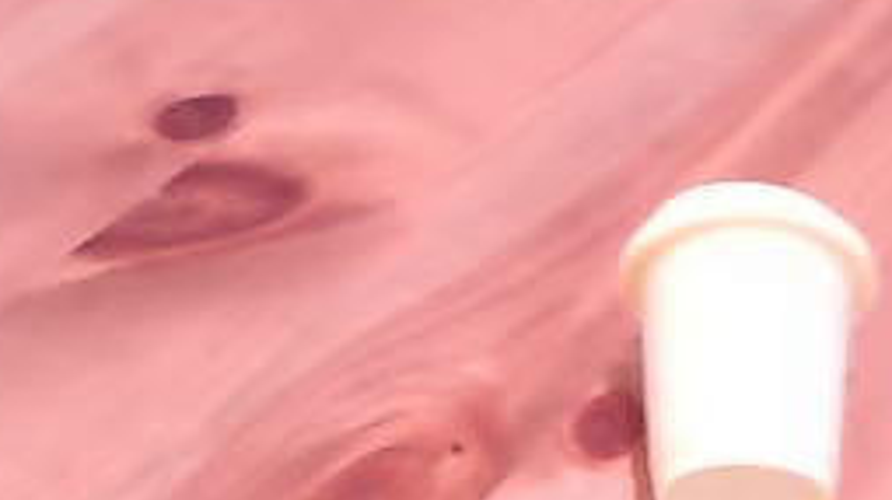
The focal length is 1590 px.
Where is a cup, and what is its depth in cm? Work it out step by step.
Location: (746, 277)
Endpoints: (645, 361), (844, 361)
Span in pixels = 844 − 645 = 199 px
Physical span ≈ 2.7 cm
Depth = focal length × physical span ÷ span in pixels = 1590 × 2.7 ÷ 199 = 21.6 cm
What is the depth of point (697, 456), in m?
0.207
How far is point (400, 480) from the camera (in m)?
0.232
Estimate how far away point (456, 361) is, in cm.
24.8
